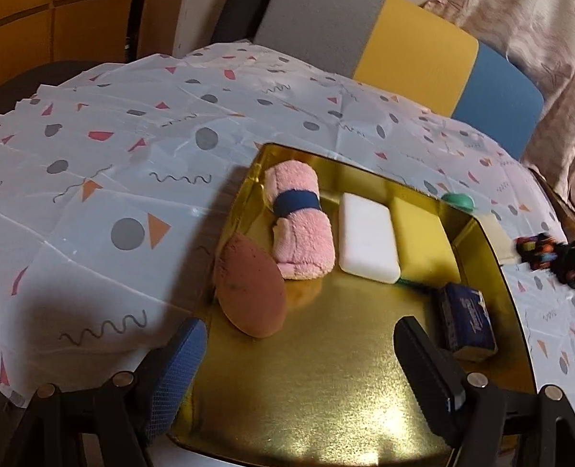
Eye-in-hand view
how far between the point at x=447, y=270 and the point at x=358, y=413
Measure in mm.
164 mm
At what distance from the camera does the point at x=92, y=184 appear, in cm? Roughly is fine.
24 cm
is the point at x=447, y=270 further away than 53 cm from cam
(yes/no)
no
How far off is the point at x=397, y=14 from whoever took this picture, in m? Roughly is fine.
0.75 m
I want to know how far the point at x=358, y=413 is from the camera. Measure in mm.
178 mm
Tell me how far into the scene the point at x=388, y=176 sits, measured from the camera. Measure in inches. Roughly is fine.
17 in
